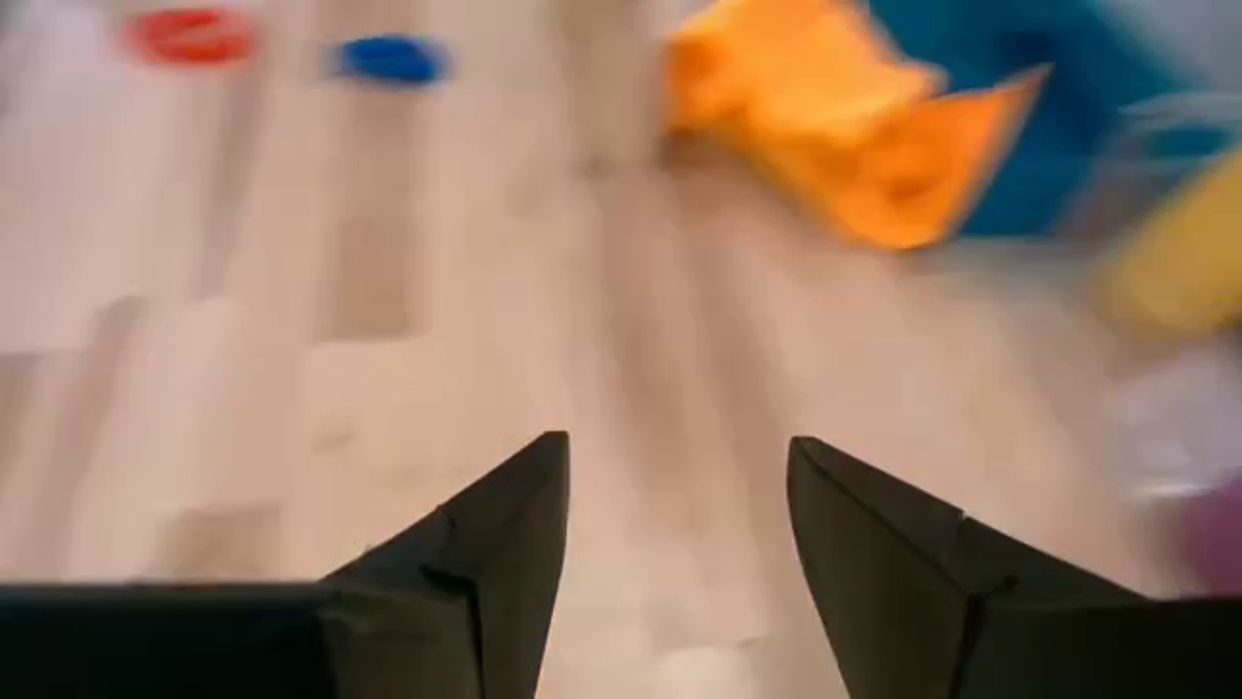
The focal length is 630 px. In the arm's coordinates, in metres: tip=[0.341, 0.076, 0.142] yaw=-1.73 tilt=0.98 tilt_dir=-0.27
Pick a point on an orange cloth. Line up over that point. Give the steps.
Orange cloth: pixel (790, 80)
Spot straight below the gripper: (582, 636)
Gap right in the image ≈ 0.103 m
Gap up in the image ≈ 0.291 m
Image right, in the arm's axes = (cos(yaw), sin(yaw)) = (cos(-1.73), sin(-1.73)) = (-0.159, -0.987)
Image up, in the arm's axes = (-sin(yaw), cos(yaw)) = (0.987, -0.159)
Move = gap right × image right + gap up × image up = 0.103 × (-0.159, -0.987) + 0.291 × (0.987, -0.159) = (0.271, -0.148) m
New position = tip + move = (0.341, 0.076) + (0.271, -0.148) = (0.612, -0.072) m
Distance to move = √(0.271² + (-0.148)²) = 0.309 m
Lined up to begin with (within 0.02 m)? 0.309 ≥ 0.02, so no
